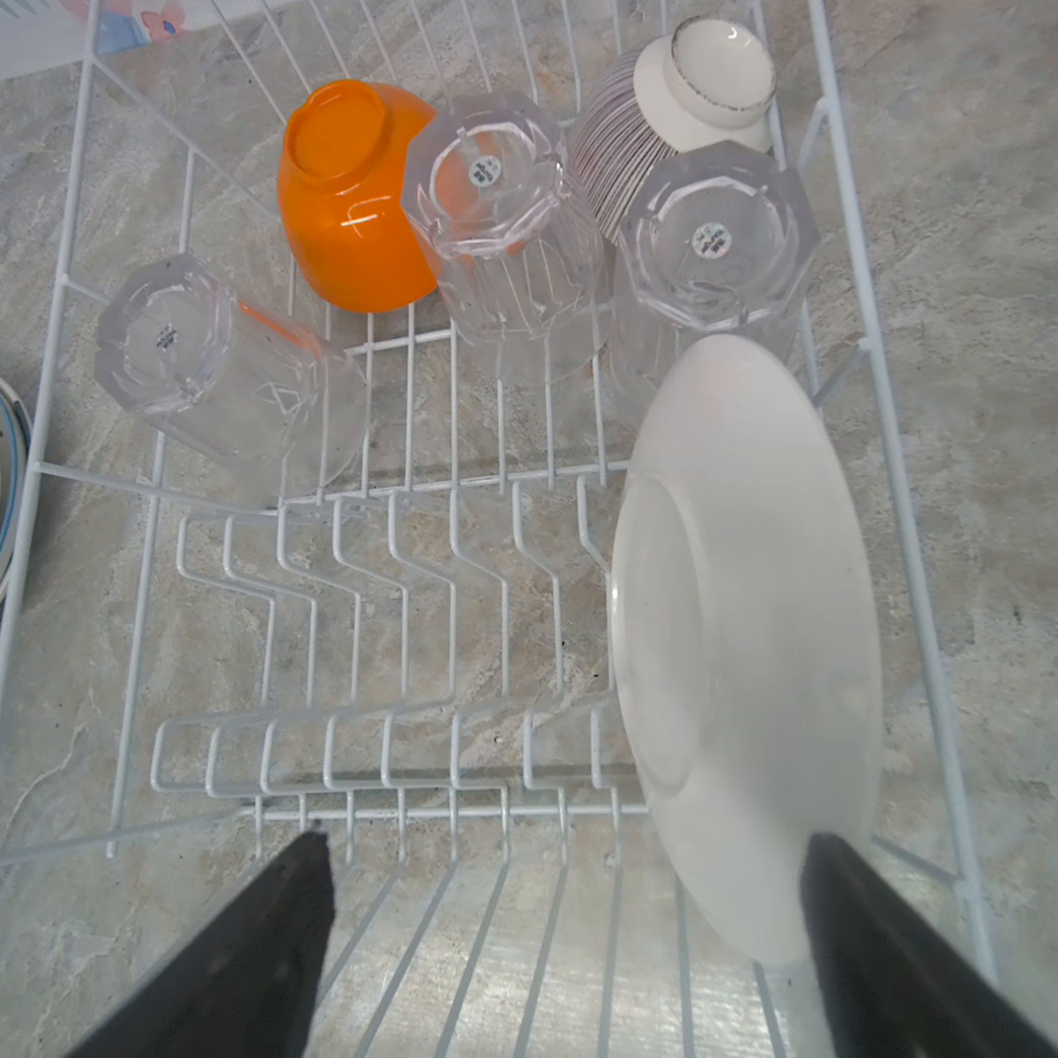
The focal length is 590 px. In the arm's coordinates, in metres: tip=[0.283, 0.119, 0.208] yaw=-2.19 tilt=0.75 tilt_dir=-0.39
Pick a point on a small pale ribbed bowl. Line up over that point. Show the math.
Small pale ribbed bowl: at (691, 92)
Spot straight below the gripper: (648, 753)
Gap right in the image ≈ 0.037 m
Gap up in the image ≈ 0.252 m
Image right, in the arm's axes = (cos(yaw), sin(yaw)) = (cos(-2.19), sin(-2.19)) = (-0.580, -0.814)
Image up, in the arm's axes = (-sin(yaw), cos(yaw)) = (0.814, -0.580)
Move = gap right × image right + gap up × image up = 0.037 × (-0.580, -0.814) + 0.252 × (0.814, -0.580) = (0.184, -0.176) m
Target = tip + move = (0.283, 0.119) + (0.184, -0.176) = (0.467, -0.057) m
Distance to move = √(0.184² + (-0.176)²) = 0.255 m
Already lined up (within 0.02 m)? 0.255 ≥ 0.02, so no
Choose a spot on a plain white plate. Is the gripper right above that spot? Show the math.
Plain white plate: at (747, 642)
Spot straight below the gripper: (648, 753)
Gap right in the image ≈ 0.036 m
Gap up in the image ≈ 0.036 m
Image right, in the arm's axes = (cos(yaw), sin(yaw)) = (cos(-2.19), sin(-2.19)) = (-0.580, -0.814)
Image up, in the arm's axes = (-sin(yaw), cos(yaw)) = (0.814, -0.580)
Move = gap right × image right + gap up × image up = 0.036 × (-0.580, -0.814) + 0.036 × (0.814, -0.580) = (0.008, -0.050) m
Target = tip + move = (0.283, 0.119) + (0.008, -0.050) = (0.291, 0.069) m
Distance to move = √(0.008² + (-0.050)²) = 0.051 m
Lined up (within 0.02 m)? 0.051 ≥ 0.02, so no
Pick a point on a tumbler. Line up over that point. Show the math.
Tumbler: at (490, 212)
Spot straight below the gripper: (648, 753)
Gap right in the image ≈ -0.043 m
Gap up in the image ≈ 0.192 m
Image right, in the arm's axes = (cos(yaw), sin(yaw)) = (cos(-2.19), sin(-2.19)) = (-0.580, -0.814)
Image up, in the arm's axes = (-sin(yaw), cos(yaw)) = (0.814, -0.580)
Move = gap right × image right + gap up × image up = -0.043 × (-0.580, -0.814) + 0.192 × (0.814, -0.580) = (0.181, -0.076) m
Target = tip + move = (0.283, 0.119) + (0.181, -0.076) = (0.464, 0.043) m
Distance to move = √(0.181² + (-0.076)²) = 0.196 m
Already lined up (within 0.02 m)? 0.196 ≥ 0.02, so no
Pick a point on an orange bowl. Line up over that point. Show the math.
Orange bowl: at (353, 202)
Spot straight below the gripper: (648, 753)
Gap right in the image ≈ -0.127 m
Gap up in the image ≈ 0.246 m
Image right, in the arm's axes = (cos(yaw), sin(yaw)) = (cos(-2.19), sin(-2.19)) = (-0.580, -0.814)
Image up, in the arm's axes = (-sin(yaw), cos(yaw)) = (0.814, -0.580)
Move = gap right × image right + gap up × image up = -0.127 × (-0.580, -0.814) + 0.246 × (0.814, -0.580) = (0.274, -0.039) m
Target = tip + move = (0.283, 0.119) + (0.274, -0.039) = (0.557, 0.080) m
Distance to move = √(0.274² + (-0.039)²) = 0.277 m
Already lined up (within 0.02 m)? 0.277 ≥ 0.02, so no
